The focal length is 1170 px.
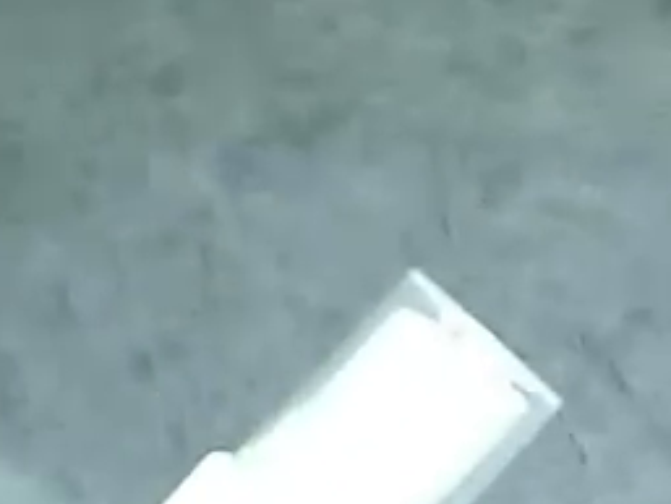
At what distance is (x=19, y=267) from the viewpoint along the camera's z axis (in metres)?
0.247

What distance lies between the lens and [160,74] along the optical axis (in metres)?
0.262

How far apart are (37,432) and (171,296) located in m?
0.040

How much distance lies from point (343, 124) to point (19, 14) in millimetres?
75

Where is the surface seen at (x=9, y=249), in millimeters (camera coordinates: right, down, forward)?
(-69, -1, 248)

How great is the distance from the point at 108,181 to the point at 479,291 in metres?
0.084

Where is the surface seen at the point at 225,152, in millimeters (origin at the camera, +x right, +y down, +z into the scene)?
(-24, -22, 259)

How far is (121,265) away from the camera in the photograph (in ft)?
0.821

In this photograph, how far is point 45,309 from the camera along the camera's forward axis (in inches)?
9.67

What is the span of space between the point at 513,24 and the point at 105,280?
0.359 feet

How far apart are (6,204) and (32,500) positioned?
6.3 cm

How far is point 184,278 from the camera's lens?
25.1cm

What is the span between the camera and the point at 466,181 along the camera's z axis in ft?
0.870

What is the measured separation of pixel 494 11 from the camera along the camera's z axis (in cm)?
27.6

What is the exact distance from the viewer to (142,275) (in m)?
0.250

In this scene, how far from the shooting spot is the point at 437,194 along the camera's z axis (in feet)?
0.864

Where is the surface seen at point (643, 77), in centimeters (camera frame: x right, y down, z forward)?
(7.0, -4.0, 27.7)

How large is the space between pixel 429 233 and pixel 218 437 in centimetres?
6.5
